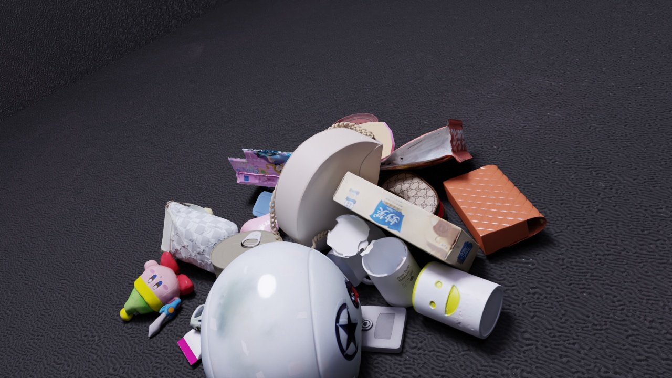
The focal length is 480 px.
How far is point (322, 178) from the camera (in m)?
0.79
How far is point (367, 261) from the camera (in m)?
0.73
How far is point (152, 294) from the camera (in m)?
0.87
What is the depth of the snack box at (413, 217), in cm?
77.3
